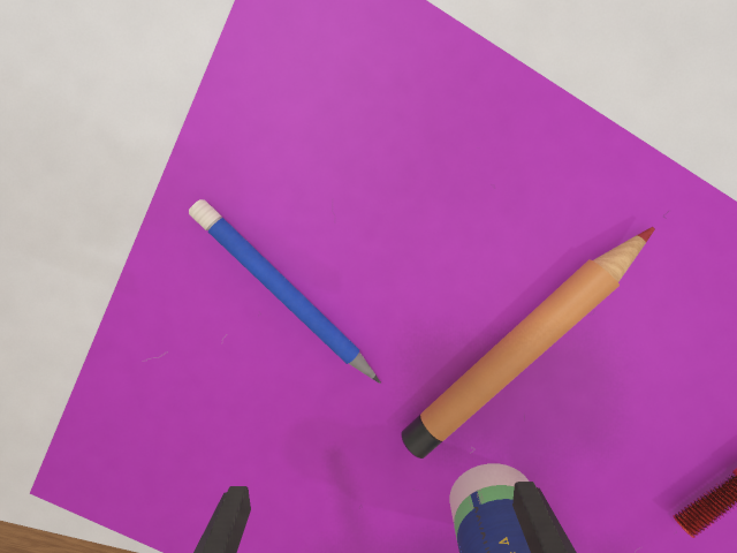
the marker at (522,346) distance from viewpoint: 18.6cm
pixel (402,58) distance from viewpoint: 17.0cm
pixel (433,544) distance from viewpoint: 23.6cm
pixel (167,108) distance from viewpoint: 17.9cm
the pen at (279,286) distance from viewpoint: 18.8cm
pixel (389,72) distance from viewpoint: 17.2cm
